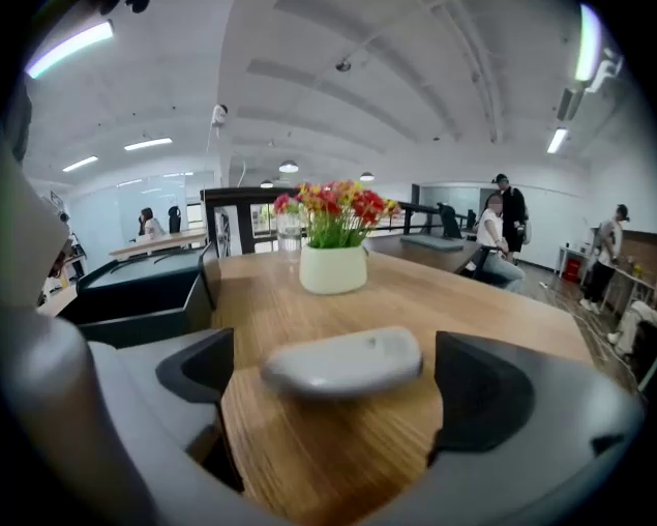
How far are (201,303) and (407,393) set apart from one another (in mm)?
236

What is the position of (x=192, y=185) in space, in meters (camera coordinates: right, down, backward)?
(-3.914, -2.202, -3.376)

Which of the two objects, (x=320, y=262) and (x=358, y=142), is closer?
(x=320, y=262)

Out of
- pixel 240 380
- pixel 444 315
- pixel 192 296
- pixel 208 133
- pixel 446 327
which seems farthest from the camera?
pixel 208 133

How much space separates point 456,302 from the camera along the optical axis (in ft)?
0.733

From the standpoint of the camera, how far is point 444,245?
0.688 m

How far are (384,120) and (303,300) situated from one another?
5.279m

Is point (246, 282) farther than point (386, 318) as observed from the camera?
Yes

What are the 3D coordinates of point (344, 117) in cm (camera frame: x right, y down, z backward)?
(42.4, -396.8, -331.3)

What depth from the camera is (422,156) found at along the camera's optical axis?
4386 mm

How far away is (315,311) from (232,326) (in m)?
0.116

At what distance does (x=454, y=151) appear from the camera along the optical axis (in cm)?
350.2

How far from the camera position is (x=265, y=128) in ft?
11.146

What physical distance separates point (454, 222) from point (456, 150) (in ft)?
14.965

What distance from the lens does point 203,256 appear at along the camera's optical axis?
194mm

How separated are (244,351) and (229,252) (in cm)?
66.4

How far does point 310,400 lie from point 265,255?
502 millimetres

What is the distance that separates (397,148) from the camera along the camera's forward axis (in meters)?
4.918

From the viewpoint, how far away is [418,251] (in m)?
0.664

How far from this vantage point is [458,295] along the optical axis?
0.246 metres

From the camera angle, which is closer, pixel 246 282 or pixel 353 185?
pixel 353 185

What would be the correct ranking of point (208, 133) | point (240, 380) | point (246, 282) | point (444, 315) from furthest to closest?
point (208, 133)
point (246, 282)
point (444, 315)
point (240, 380)

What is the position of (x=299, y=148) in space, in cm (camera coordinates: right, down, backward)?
(-100.9, -397.0, -464.8)
